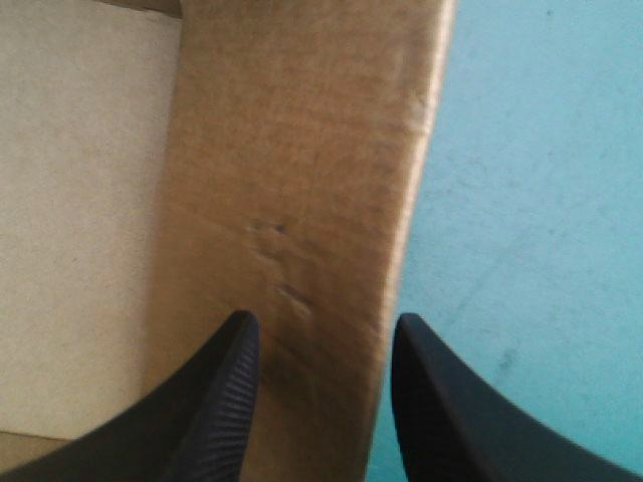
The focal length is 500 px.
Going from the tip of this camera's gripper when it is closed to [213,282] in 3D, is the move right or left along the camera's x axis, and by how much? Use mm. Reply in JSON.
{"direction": "left", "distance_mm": 35}

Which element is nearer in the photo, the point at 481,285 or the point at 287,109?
the point at 287,109

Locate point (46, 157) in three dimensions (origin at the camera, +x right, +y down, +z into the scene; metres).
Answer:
(-0.102, -0.023, 0.187)

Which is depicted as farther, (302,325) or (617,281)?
(617,281)

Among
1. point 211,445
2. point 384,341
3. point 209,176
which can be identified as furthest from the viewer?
point 209,176

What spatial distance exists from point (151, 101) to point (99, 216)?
1.89 inches

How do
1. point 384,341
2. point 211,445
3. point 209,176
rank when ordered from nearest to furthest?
point 211,445 < point 384,341 < point 209,176

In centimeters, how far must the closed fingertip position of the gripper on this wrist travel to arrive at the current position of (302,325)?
0.9

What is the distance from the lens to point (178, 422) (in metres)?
0.073

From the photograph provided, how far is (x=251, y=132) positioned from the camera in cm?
14.4

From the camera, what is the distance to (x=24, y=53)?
0.592 feet

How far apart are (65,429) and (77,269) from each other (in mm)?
66

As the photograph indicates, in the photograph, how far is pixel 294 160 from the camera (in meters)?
0.131

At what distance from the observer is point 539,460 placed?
6.5 centimetres

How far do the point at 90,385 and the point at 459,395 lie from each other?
16.7 cm

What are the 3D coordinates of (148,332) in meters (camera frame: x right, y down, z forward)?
(-0.067, 0.045, 0.193)

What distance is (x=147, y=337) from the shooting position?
0.195 metres

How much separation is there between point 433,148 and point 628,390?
13.5 cm

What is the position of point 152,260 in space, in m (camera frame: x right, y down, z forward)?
(-0.065, 0.017, 0.192)

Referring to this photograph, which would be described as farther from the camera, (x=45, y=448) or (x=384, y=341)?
(x=45, y=448)

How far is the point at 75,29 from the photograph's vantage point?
0.180 meters

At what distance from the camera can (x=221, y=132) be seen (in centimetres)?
15.4

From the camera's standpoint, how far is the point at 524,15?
190 mm

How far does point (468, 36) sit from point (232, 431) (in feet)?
0.533

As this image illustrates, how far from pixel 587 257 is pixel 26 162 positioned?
0.222 meters

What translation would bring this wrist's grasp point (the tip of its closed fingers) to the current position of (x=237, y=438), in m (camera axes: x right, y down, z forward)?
(-0.018, 0.012, -0.023)

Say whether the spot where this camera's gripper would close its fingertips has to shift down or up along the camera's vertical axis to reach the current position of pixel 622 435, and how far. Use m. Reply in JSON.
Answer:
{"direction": "down", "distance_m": 0.062}
